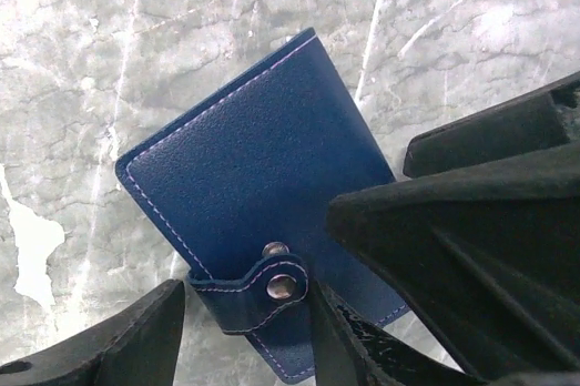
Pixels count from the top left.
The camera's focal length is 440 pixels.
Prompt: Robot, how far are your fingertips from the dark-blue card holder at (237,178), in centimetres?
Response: 4.2cm.

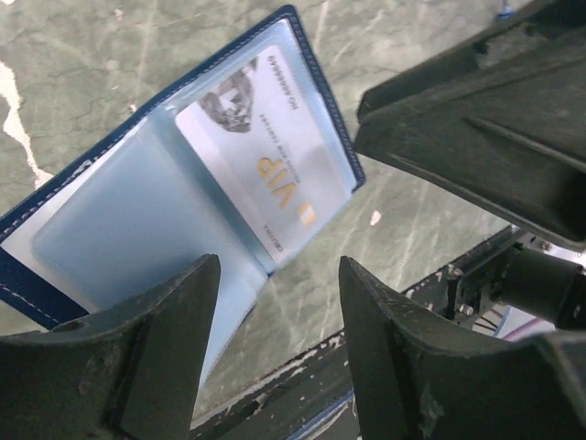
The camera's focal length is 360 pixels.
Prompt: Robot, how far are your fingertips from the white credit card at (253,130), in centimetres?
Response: 6.0cm.

